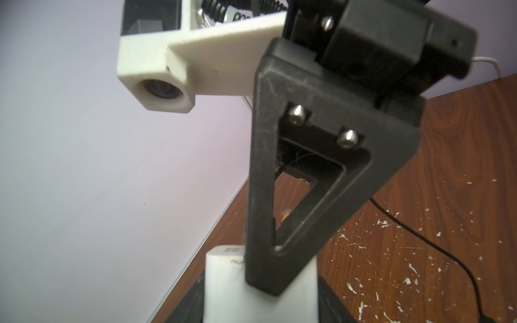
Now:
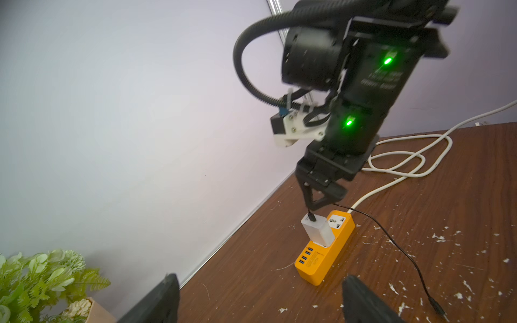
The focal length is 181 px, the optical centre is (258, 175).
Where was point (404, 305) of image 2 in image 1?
[363, 305]
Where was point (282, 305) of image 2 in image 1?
out of view
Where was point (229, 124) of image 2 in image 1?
[164, 141]
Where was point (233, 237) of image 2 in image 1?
[191, 265]
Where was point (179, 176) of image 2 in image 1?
[108, 214]
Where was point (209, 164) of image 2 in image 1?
[147, 191]
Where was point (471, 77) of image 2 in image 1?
hidden
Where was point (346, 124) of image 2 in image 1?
moved
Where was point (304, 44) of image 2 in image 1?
moved
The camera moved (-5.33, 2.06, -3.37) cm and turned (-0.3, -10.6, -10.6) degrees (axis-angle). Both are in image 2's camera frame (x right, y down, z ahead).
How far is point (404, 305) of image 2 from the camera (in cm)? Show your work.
In image 1: (363, 305)
Lens distortion: small, but non-square pixels can throw off triangulation
Estimated depth ≈ 25.8 cm
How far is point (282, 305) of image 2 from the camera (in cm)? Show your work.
In image 1: out of view, so can't triangulate
Estimated depth ≈ 33.9 cm
